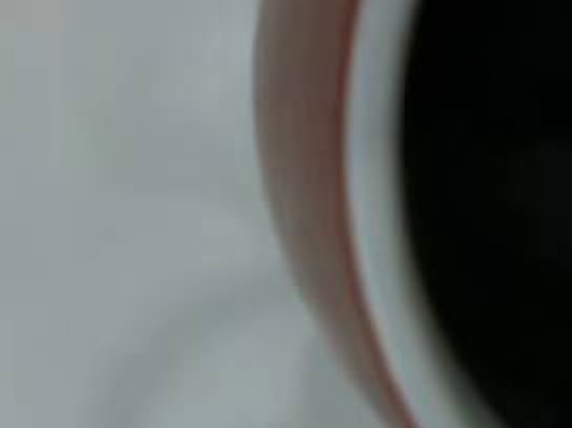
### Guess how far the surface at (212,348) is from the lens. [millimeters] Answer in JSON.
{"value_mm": 195}

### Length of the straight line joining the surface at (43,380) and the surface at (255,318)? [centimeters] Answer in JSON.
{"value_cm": 3.4}

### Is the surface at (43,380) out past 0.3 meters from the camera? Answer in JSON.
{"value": false}

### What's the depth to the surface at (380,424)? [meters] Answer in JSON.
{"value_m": 0.197}

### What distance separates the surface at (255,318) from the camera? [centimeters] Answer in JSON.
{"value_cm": 19.4}

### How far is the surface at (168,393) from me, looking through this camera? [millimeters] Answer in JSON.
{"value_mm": 196}

